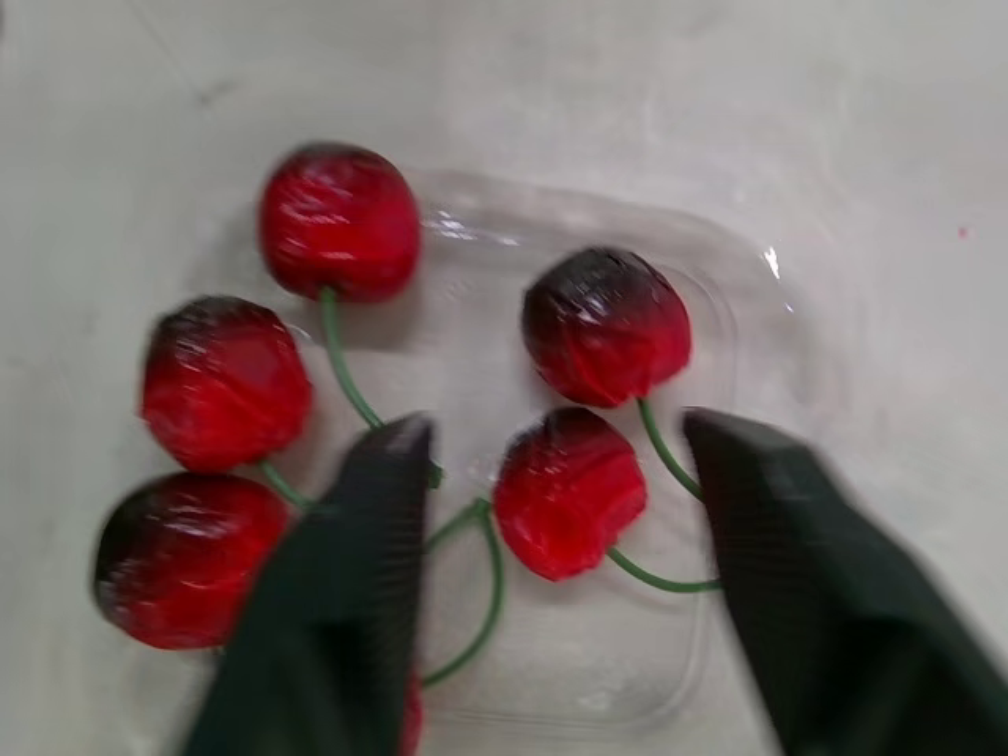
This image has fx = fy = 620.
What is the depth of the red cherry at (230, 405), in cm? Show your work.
Actual span ≈ 3.0 cm
Edge pixels: (181, 307), (257, 459)
Apparent span = √((257 - 181)² + (459 - 307)²) = 170 px
Depth = focal length × actual span / apparent span = 620 × 3.0 / 170 = 10.9 cm
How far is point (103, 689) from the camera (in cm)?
11.6
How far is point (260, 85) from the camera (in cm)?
12.9
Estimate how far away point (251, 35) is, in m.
0.13
